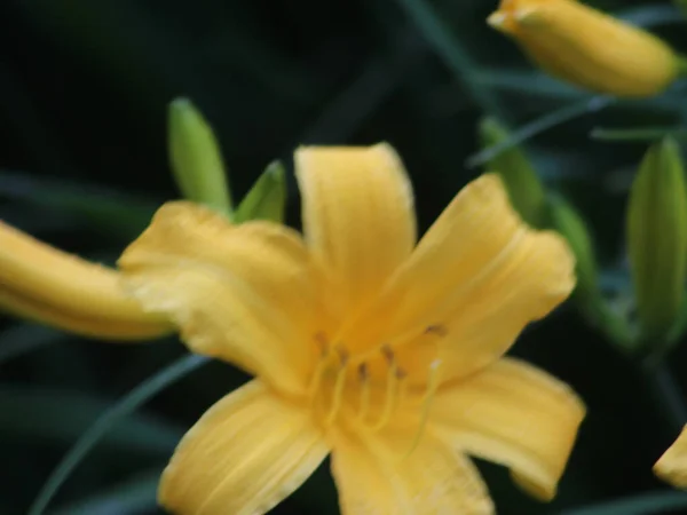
Report the point-to-point distance between the yellow petal seen at x=472, y=284 and the green bud sheath seen at x=197, y=158. Report lengths in mm. Answer in a sentence. Measured in 3D, the distance from the yellow petal seen at x=472, y=284 to the green bud sheath seen at x=197, y=158 is 59 mm.
Work out how far the green bud sheath seen at x=197, y=158 is from the camera's viewpoint. Report lengths in mm. Answer in a sentence. The green bud sheath seen at x=197, y=158 has a depth from the camera of 258 mm.
Assess if the green flower bud seen at x=589, y=275 is at a larger distance from the camera than the filament seen at x=426, y=403. (Y/N) Y.
Tell me the distance from the viewpoint to the narrow grass-like leaf seen at x=541, y=127. Report lengths in mm. Answer in a sentence. Looking through the camera, the narrow grass-like leaf seen at x=541, y=127 is about 268 mm away.
At what distance from the camera does the yellow petal seen at x=472, y=284 appear? Report lengths in mm. Answer in a sentence. Relative to the camera, the yellow petal seen at x=472, y=284 sits at a depth of 233 mm.
Estimate the real-world distance between the narrow grass-like leaf seen at x=541, y=127 and the green flower bud seen at x=589, y=275. Report lengths in mm. Answer in a sentence. The distance from the narrow grass-like leaf seen at x=541, y=127 to the green flower bud seen at x=589, y=275 is 30 mm.
How far does the spot at x=449, y=171 sit from the filament seen at x=426, y=403? Report lengths in mm. Answer in a sentence. Going straight from the filament seen at x=426, y=403 to the spot at x=449, y=171 covers 127 mm.
